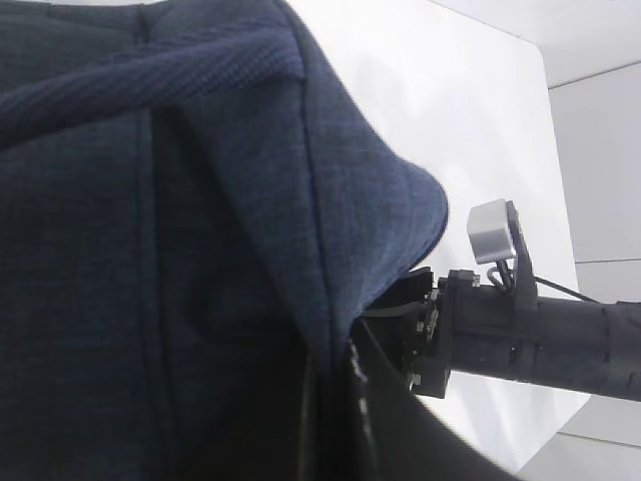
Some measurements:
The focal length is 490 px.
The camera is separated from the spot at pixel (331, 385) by 9 centimetres.
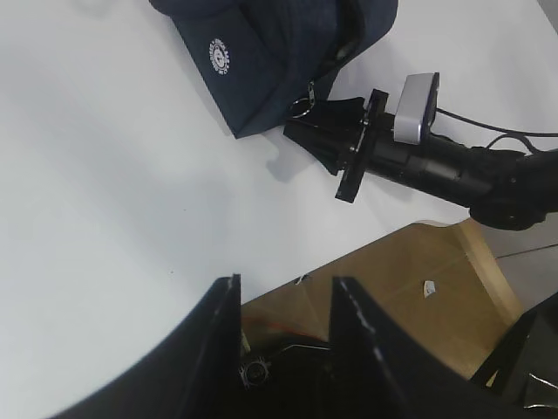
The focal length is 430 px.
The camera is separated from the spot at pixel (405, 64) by 60 centimetres.
